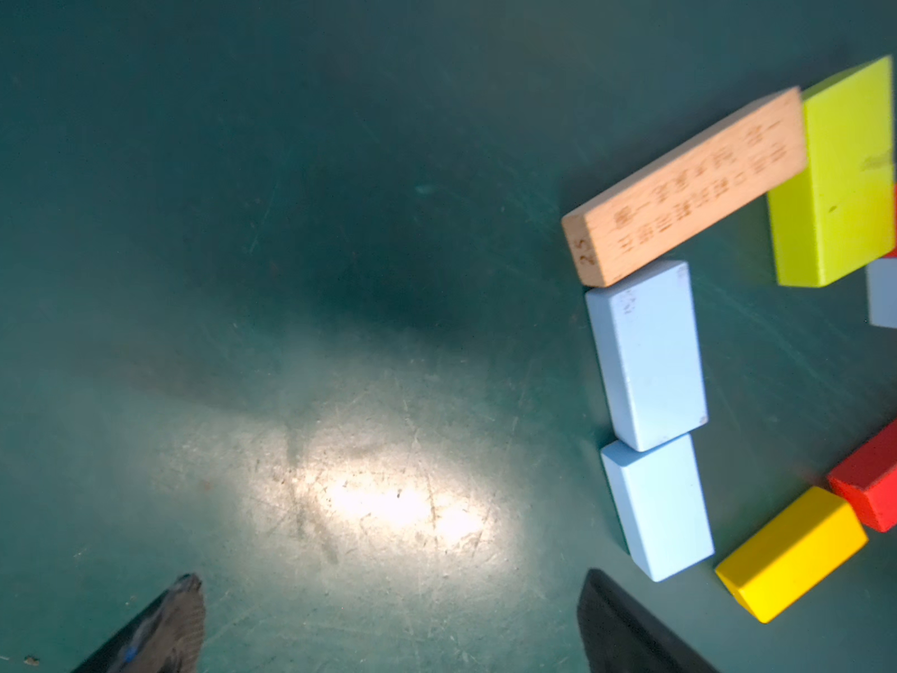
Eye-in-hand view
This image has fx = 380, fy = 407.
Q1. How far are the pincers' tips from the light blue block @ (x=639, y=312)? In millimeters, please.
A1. 108

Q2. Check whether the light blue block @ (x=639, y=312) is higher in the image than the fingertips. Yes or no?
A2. yes

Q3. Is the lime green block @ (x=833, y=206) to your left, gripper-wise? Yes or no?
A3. no

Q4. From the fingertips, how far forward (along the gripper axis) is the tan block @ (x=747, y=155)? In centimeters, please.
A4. 7

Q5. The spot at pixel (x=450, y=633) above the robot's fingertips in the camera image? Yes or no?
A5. no

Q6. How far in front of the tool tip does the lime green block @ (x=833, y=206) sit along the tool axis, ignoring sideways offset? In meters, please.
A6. 0.07

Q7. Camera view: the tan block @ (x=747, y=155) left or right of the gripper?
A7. right

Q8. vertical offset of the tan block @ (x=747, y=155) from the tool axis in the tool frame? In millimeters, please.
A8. 86 up

